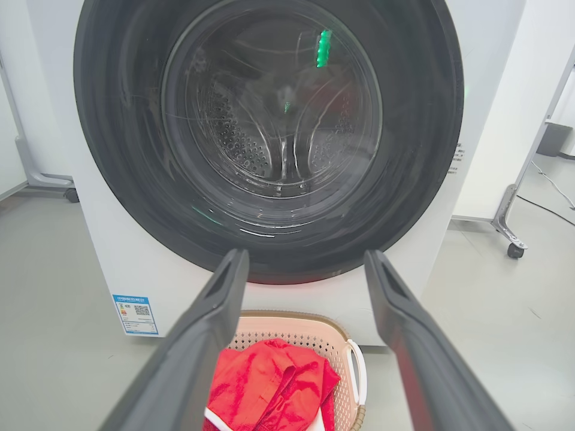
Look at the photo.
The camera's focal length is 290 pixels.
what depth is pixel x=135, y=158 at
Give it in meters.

about 0.402 meters

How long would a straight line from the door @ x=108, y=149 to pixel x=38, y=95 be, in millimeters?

about 852 millimeters

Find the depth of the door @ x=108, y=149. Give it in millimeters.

about 384 millimeters

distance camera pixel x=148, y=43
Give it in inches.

about 13.9 inches

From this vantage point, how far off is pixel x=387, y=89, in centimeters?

about 33.9 centimeters

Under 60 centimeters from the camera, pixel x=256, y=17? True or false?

true

